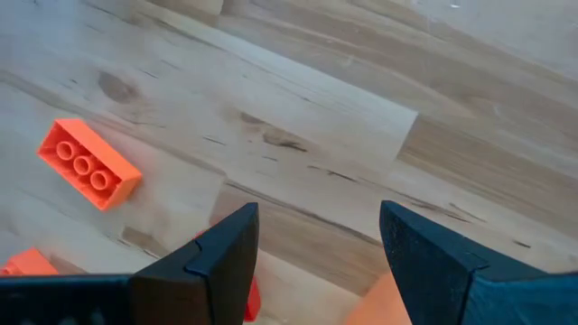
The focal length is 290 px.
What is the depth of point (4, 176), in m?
0.242
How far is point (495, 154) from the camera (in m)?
0.182
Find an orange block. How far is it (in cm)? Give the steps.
Pixel: (75, 152)
Endpoints: (70, 182), (105, 142)
Apparent size = √((105 − 70)² + (182 − 142)²) = 53 px
Physical size ≈ 3.7 cm
Depth = focal length × physical size / apparent size = 290 × 3.7 / 53 = 20.2 cm
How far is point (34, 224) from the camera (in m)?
0.245
